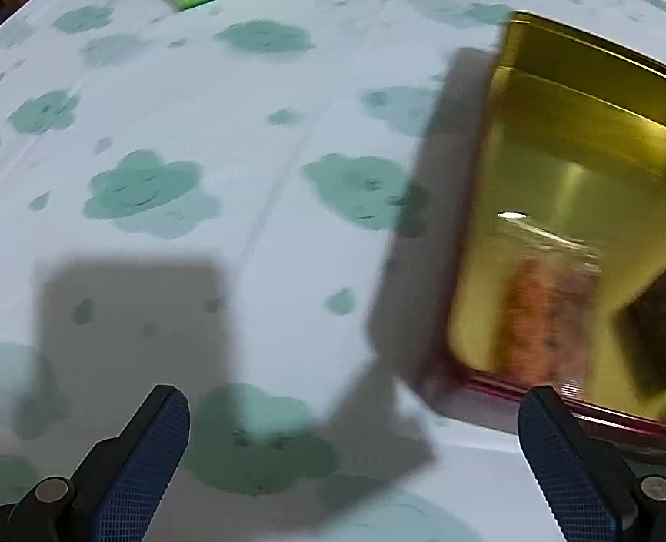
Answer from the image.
the point at 250,55 vs the point at 441,216 farther: The point at 250,55.
spatial distance the point at 629,294 to the point at 486,73: 17.2 cm.
depth to the point at 206,338: 19.7 cm.
